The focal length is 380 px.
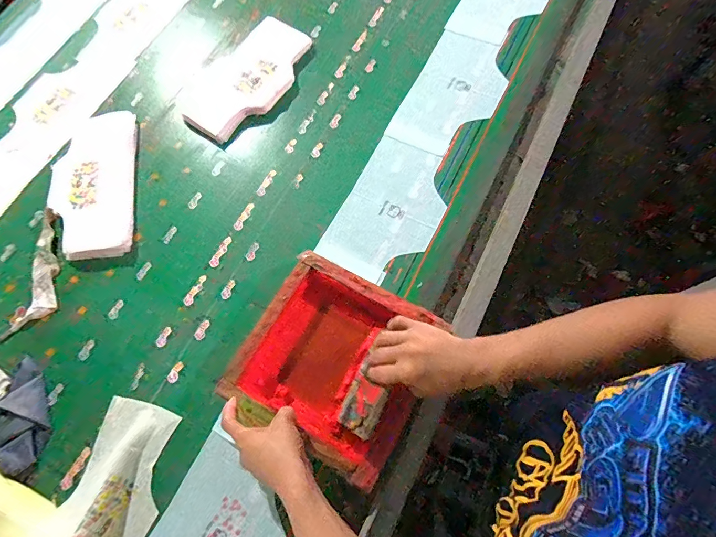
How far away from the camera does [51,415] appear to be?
577mm

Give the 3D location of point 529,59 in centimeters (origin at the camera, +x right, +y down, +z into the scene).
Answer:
(36.1, -44.0, 80.0)

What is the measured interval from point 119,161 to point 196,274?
0.894 ft

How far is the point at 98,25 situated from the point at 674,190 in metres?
1.31

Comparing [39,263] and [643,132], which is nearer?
[39,263]

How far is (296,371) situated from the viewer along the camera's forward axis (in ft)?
1.91

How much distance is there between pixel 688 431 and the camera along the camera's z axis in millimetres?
239

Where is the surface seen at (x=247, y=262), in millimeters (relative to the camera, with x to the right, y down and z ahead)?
(-190, -10, 654)

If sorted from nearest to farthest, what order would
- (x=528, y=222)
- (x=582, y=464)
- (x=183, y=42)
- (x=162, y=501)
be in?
(x=582, y=464), (x=162, y=501), (x=183, y=42), (x=528, y=222)

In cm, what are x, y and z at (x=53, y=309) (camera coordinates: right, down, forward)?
(-51.0, 6.8, 63.8)

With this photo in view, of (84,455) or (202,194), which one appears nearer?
(84,455)

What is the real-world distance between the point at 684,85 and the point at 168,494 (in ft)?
3.99

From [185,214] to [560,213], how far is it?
89.4 cm

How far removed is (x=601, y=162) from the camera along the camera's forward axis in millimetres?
924

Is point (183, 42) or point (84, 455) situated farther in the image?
point (183, 42)

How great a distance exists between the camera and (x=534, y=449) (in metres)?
0.42

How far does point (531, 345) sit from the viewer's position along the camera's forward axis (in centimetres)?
44.4

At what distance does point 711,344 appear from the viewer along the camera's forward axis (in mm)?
331

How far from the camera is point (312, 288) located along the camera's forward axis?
0.60 meters

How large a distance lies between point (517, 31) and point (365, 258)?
58.5 centimetres

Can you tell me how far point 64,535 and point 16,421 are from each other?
18.3cm

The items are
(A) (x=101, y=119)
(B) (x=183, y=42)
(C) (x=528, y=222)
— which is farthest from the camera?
(C) (x=528, y=222)

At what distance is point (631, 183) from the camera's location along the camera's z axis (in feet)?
2.94
